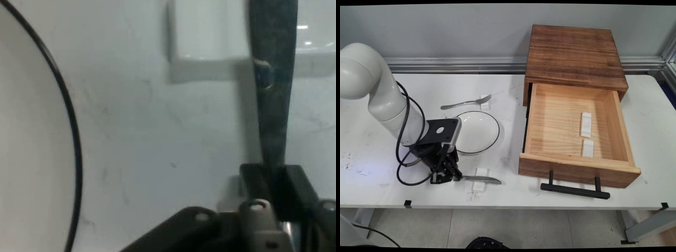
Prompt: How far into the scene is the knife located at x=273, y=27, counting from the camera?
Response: 0.186 m.

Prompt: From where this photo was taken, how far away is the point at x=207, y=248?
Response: 0.130 m.

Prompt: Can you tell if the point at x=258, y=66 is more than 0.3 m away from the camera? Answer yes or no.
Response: No.

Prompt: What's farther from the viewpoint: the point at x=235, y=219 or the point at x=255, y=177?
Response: The point at x=255, y=177.

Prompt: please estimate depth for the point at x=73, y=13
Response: 0.207 m.

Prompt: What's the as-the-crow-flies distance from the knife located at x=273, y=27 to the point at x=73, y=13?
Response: 0.082 m.

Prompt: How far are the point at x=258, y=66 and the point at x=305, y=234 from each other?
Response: 0.069 m.

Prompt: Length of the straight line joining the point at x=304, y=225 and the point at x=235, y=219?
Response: 0.021 m.

